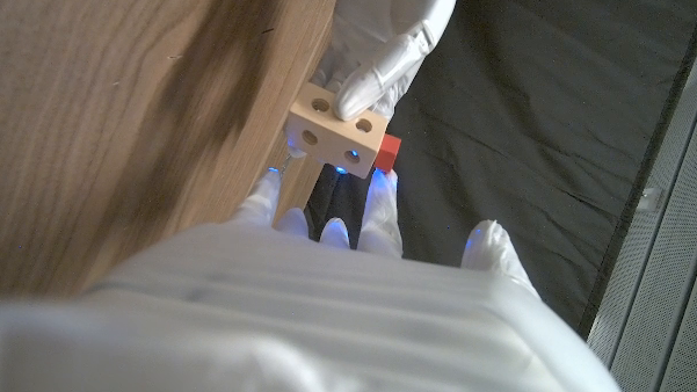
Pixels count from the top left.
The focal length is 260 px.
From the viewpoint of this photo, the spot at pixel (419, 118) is 726 millimeters away.
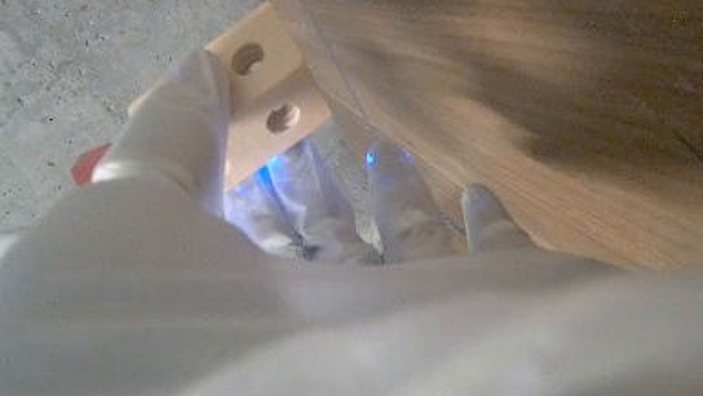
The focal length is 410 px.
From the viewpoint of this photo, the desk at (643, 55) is 128 millimeters away.
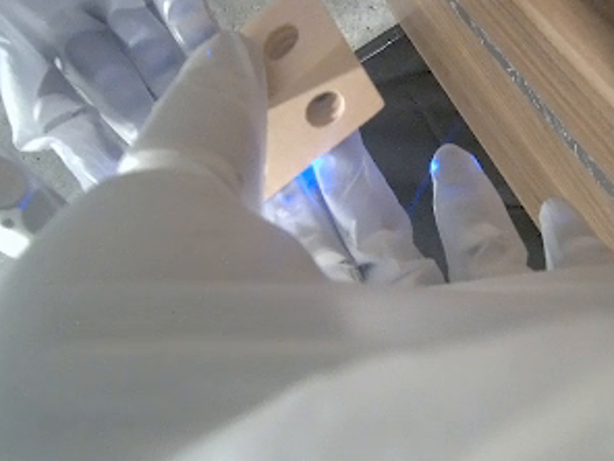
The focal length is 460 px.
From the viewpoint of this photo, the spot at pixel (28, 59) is 176 millimeters away.
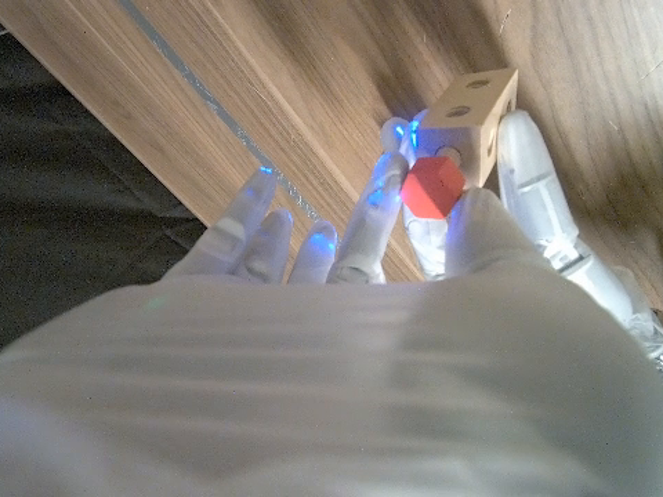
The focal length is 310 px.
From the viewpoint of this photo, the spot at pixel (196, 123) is 412 millimeters away.
